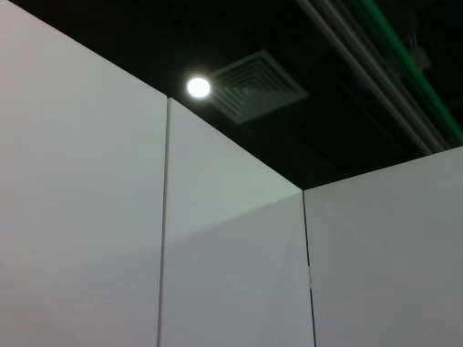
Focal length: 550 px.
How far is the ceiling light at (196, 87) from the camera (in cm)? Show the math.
Physical size ≈ 15.3 cm
Opposite edges: (186, 87), (210, 87)
Size in the image = 210 − 186 = 24 px
Distance = focal length × physical size / size in the image = 550 × 15.3 / 24 = 350.6 cm
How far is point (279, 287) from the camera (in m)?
0.950
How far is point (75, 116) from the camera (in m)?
0.674
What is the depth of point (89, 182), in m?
0.658
